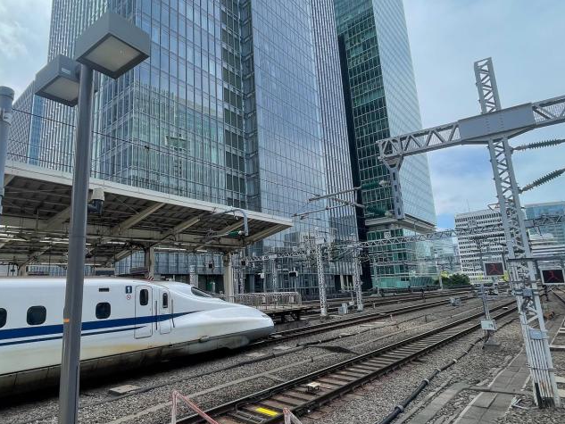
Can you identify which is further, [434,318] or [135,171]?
[135,171]

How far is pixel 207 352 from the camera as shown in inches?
552

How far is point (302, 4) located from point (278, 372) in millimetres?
84684

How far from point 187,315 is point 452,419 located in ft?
27.6

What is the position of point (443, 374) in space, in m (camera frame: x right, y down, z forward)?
(5.05, 5.27, 11.86)

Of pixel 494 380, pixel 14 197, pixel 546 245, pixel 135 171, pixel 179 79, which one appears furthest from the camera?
pixel 546 245

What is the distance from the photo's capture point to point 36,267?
4677 centimetres

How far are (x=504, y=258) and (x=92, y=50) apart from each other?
1262 centimetres

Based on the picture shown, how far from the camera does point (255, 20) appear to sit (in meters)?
62.7

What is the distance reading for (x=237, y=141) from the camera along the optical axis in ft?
177

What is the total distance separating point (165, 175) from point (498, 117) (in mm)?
36034

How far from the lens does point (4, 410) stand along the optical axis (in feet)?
25.2

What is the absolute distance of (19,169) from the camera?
1124 cm

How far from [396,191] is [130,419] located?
9.78 metres

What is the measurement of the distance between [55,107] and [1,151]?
280 ft

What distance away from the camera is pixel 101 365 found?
972cm

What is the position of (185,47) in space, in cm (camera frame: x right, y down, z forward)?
(-1414, -2319, 4797)

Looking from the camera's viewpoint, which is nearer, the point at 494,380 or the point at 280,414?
the point at 280,414

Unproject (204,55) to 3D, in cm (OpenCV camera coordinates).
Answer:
(-1215, -2354, 5156)

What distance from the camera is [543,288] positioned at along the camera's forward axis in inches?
367

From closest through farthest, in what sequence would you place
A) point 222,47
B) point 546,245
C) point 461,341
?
1. point 461,341
2. point 222,47
3. point 546,245

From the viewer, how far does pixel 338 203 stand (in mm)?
65670

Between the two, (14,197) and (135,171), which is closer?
(14,197)
